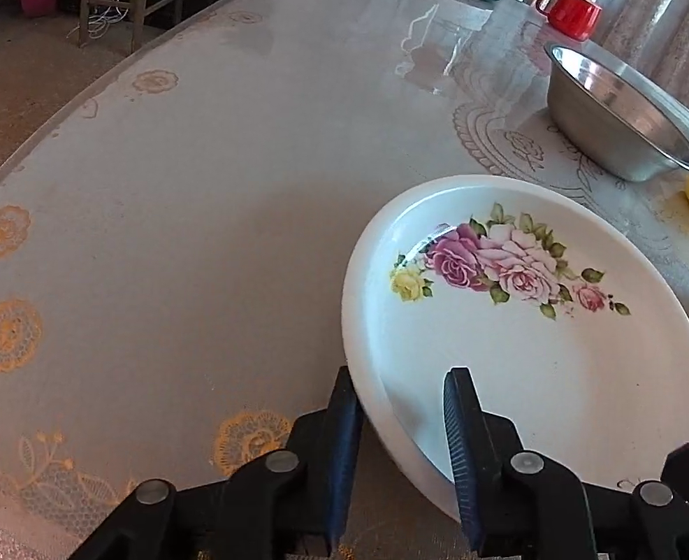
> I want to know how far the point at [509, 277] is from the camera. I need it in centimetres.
16.6 cm
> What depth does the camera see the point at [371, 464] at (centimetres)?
12.3 cm
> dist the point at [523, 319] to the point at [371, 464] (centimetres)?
8.3 cm
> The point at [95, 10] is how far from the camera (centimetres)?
163.9 cm
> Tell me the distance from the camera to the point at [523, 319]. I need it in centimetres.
15.8 cm
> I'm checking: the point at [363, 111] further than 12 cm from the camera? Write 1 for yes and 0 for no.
1
